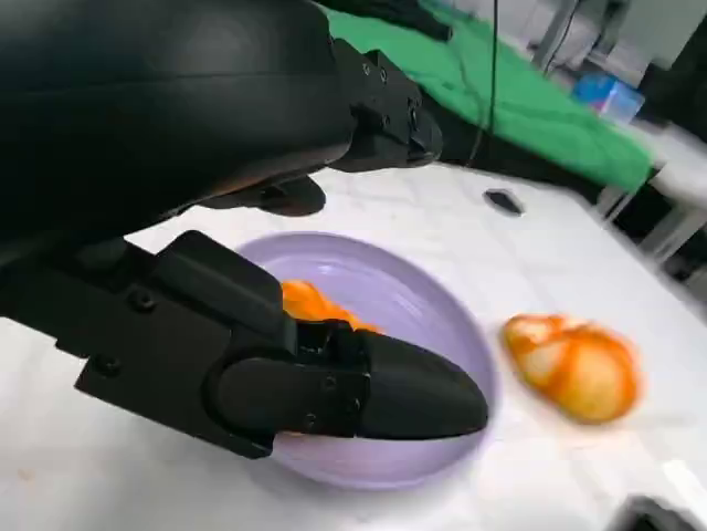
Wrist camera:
Between the spot at x=443, y=274 and the spot at x=99, y=509, what's closest to the camera?
(a) the spot at x=99, y=509 (b) the spot at x=443, y=274
a
Between the spot at x=471, y=511 and the spot at x=672, y=247, what's closest to the camera?
(a) the spot at x=672, y=247 (b) the spot at x=471, y=511
b
Between the spot at x=618, y=252 and the spot at x=614, y=288, what's closest to the camera?
(a) the spot at x=614, y=288 (b) the spot at x=618, y=252
a
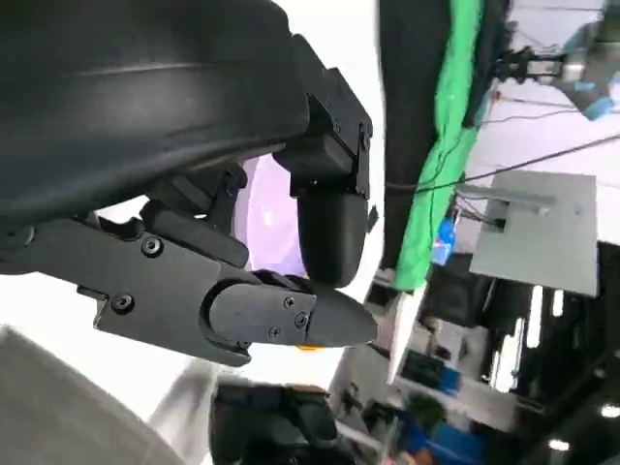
Between the spot at x=575, y=306 and the spot at x=472, y=317, what's closest to the camera?
(a) the spot at x=472, y=317 (b) the spot at x=575, y=306
a
Between the spot at x=519, y=204 and the spot at x=603, y=164, what's closest to the camera?
(a) the spot at x=519, y=204 (b) the spot at x=603, y=164
a
